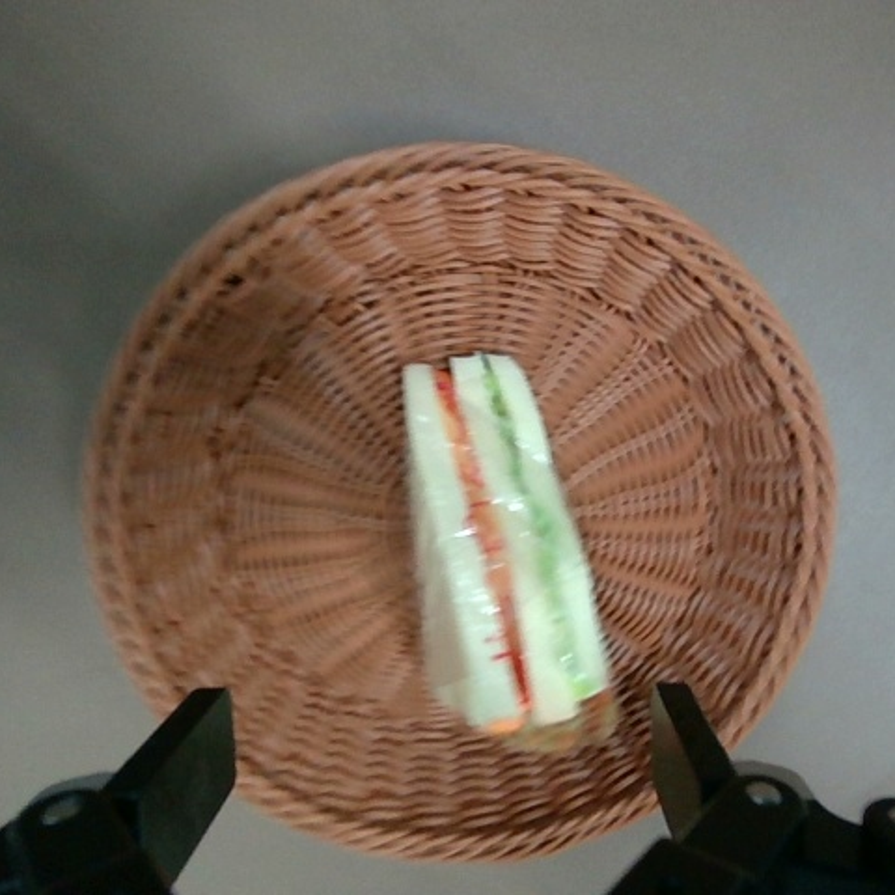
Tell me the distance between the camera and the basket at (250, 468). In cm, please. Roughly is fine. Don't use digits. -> thirty-one centimetres
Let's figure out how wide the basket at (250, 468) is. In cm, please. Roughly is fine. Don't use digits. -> twenty-nine centimetres
